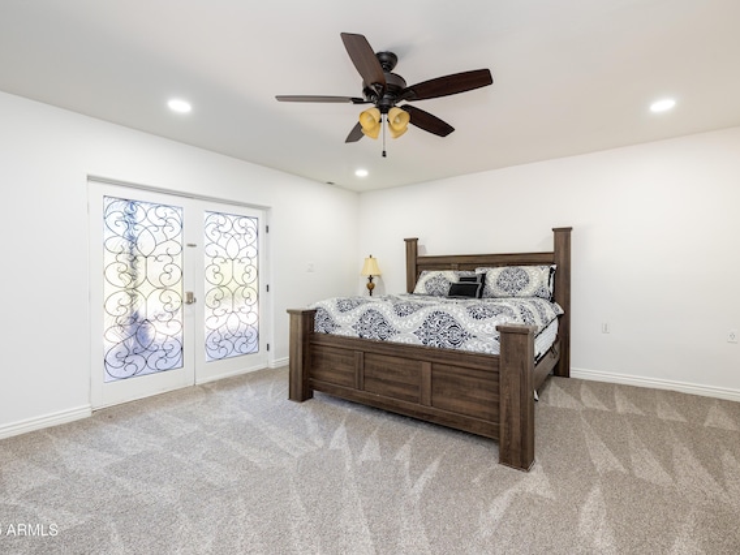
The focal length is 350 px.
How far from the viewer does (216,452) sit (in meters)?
2.36

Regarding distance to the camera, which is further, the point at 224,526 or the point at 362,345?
the point at 362,345

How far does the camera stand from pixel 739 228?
10.2 ft

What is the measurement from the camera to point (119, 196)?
3327 mm

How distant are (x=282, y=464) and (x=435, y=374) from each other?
46.0 inches

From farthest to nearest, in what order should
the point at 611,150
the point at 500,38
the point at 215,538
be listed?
the point at 611,150 → the point at 500,38 → the point at 215,538

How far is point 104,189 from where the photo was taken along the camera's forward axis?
10.6 ft

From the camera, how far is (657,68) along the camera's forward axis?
222 centimetres

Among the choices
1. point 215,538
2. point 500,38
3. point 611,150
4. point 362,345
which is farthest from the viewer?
point 611,150

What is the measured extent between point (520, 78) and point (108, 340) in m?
4.02

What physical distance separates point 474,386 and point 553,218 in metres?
2.66

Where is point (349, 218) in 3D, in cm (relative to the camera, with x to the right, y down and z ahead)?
(-31, -95, 567)

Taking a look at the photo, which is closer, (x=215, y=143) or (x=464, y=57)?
(x=464, y=57)

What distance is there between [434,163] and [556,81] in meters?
1.91

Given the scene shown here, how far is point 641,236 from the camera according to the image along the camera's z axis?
3.54 meters

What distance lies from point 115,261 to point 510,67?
3.62 m

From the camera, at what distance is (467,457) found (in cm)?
221

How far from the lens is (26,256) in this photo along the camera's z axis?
110 inches

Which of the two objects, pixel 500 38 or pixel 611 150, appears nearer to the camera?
pixel 500 38

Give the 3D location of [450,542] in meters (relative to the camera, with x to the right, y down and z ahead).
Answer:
(0.35, 1.16, 1.52)

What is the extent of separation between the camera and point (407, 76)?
2.40m

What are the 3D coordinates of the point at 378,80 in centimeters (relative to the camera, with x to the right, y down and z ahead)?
(5, -107, 190)

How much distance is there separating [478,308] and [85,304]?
3.25 metres
